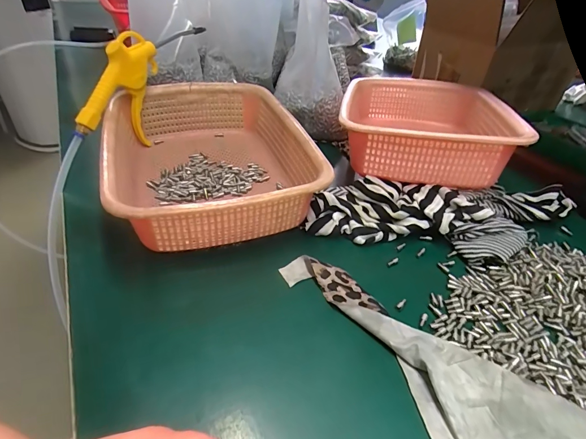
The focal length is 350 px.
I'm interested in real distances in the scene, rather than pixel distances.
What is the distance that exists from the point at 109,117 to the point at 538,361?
0.497 metres

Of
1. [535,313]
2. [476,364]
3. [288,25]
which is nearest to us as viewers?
[476,364]

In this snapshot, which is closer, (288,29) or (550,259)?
(550,259)

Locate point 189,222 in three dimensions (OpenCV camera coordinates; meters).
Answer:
(-0.092, 0.002, 0.312)

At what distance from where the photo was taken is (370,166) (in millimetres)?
422

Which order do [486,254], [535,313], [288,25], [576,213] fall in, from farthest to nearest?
[288,25] > [576,213] > [486,254] > [535,313]

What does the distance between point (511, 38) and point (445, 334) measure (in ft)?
1.676

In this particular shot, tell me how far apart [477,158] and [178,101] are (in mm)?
403

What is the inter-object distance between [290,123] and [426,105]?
0.300 metres

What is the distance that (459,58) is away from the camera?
0.621 m

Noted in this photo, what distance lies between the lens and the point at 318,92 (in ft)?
1.711

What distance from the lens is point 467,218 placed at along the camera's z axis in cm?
38.6

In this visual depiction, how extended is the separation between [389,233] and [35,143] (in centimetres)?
263.8

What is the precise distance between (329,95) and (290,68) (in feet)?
0.234

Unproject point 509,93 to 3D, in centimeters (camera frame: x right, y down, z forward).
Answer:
(39.5, -23.1, 64.1)

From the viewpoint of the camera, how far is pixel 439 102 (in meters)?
0.595

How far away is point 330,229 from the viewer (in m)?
0.382

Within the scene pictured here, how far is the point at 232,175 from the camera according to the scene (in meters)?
0.457

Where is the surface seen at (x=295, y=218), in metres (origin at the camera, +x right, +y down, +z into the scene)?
(0.003, -0.001, 0.364)

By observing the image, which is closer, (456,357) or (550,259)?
(456,357)

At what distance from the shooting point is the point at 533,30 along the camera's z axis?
56.1 cm

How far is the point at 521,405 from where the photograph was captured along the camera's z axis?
248 millimetres

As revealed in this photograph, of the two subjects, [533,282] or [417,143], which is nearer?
[533,282]
